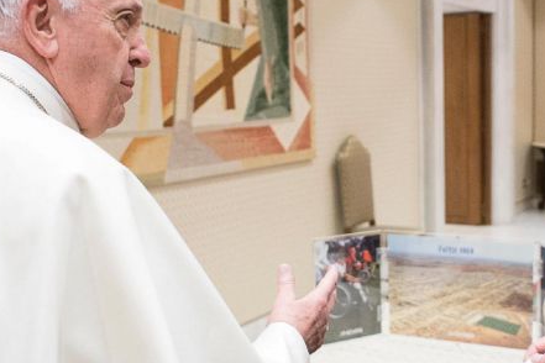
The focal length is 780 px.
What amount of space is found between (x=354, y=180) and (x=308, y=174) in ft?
1.49

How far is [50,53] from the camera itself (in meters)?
1.15

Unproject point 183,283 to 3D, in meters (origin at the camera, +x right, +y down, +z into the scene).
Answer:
(-0.12, 0.13, 1.02)

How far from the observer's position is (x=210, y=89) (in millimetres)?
4320

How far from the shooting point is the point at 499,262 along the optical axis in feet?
7.03

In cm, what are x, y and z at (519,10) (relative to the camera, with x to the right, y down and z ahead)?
(290, -200, 916)

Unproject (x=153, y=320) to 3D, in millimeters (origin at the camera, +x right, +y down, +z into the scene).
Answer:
(-142, 167, 931)

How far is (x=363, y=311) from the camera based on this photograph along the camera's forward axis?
7.51 ft

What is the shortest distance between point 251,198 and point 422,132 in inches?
104

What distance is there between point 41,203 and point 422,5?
628 cm

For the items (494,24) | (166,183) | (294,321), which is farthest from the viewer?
(494,24)

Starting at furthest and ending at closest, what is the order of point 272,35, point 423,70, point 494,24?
point 494,24
point 423,70
point 272,35

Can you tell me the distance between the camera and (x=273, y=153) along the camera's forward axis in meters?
4.81

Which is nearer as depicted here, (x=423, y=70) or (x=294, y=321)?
(x=294, y=321)

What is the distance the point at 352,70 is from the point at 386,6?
0.77 m

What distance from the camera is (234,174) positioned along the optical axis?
4525mm

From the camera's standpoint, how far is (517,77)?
30.3ft

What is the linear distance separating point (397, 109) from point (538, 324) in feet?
14.6

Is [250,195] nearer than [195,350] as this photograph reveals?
No

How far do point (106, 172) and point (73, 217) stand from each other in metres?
0.08

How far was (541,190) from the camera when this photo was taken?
962 centimetres

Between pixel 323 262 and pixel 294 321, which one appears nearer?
pixel 294 321

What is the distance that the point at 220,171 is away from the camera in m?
4.37
